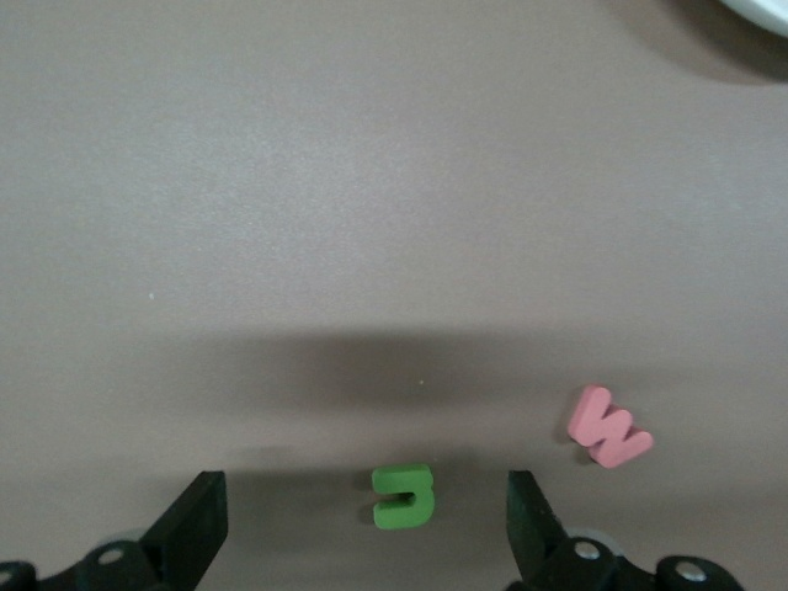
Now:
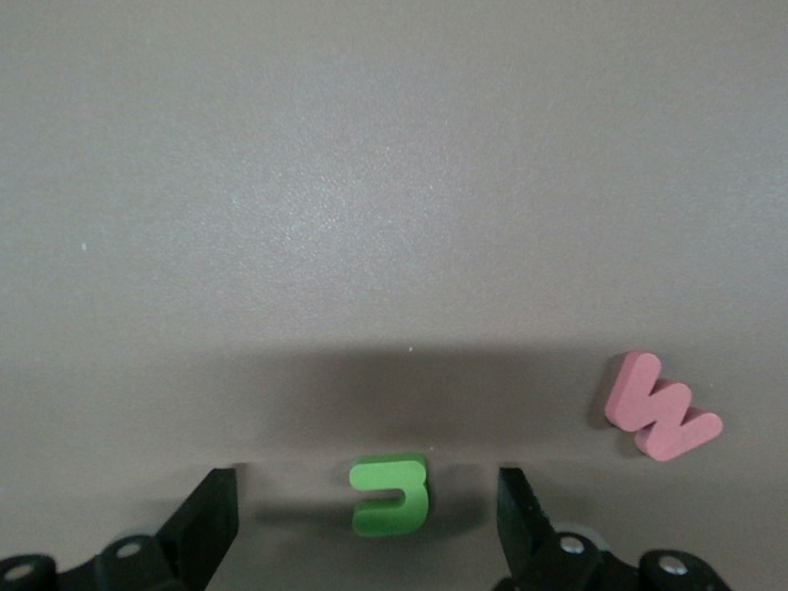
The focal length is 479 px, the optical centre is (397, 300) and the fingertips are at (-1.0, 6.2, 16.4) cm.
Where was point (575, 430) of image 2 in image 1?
[544, 443]
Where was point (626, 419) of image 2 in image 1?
[583, 436]
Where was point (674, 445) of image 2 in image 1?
[618, 455]
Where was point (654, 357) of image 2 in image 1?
[606, 390]
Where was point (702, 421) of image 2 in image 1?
[638, 438]
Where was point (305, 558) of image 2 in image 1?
[313, 546]
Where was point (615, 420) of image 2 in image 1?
[575, 437]
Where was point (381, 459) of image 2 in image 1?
[397, 468]
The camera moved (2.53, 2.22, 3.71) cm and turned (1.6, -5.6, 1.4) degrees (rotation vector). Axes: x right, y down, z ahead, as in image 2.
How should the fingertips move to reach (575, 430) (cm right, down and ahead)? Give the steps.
Same point in image 1: (544, 443)
Lens distortion: small
Corrected for the turn = (544, 443) rotated by (-1.6, 5.6, -1.4) degrees = (602, 459)
Disparity in y = 459 - 430 = 29 px
Pixels from centre = 459 - 300 = 159 px
Depth = (focal length × move down - pixels from centre × move ahead) / disparity = (479 × 2.22 - 159 × 3.71) / 29 = (1063.38 - 589.89) / 29 = 473.49 / 29 = 16.3 cm
Right of the camera = (x - centre x) × depth / focal length = (575 - 397) × 16.3 / 479 = 6.1 cm
Down from the camera = (y - centre y) × depth / focal length = (430 - 300) × 16.3 / 479 = 4.4 cm
Offset = (right, down, depth) - fingertips = (6.1, 4.4, 16.3) - (-1.0, 6.2, 16.4) = (7.1, -1.8, -0.1) cm
Between the fingers? no
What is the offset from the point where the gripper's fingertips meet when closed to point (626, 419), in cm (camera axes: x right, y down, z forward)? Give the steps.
Same point in image 1: (583, 436)
Lens distortion: small
Corrected for the turn = (583, 436) rotated by (-1.6, 5.6, -1.4) degrees = (645, 452)
Disparity in y = 452 - 419 = 33 px
Pixels from centre = 452 - 300 = 152 px
Depth = (focal length × move down - pixels from centre × move ahead) / disparity = (479 × 2.22 - 152 × 3.71) / 33 = (1063.38 - 563.92) / 33 = 499.46 / 33 = 15.1 cm
Right of the camera = (x - centre x) × depth / focal length = (626 - 397) × 15.1 / 479 = 7.2 cm
Down from the camera = (y - centre y) × depth / focal length = (419 - 300) × 15.1 / 479 = 3.8 cm
Offset = (right, down, depth) - fingertips = (7.2, 3.8, 15.1) - (-1.0, 6.2, 16.4) = (8.2, -2.4, -1.3) cm
Between the fingers? no
